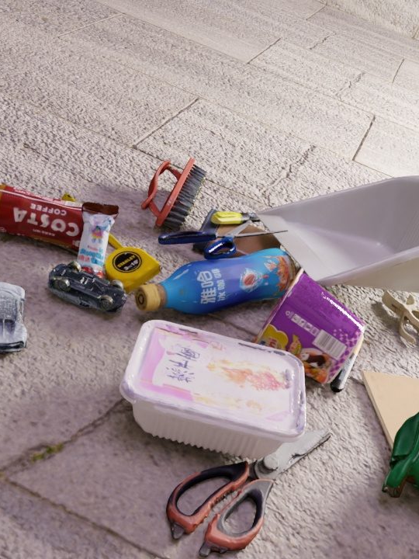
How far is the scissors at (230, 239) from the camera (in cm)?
91.3
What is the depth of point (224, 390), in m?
0.67
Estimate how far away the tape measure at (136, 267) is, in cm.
86.1
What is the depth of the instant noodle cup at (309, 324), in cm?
81.0
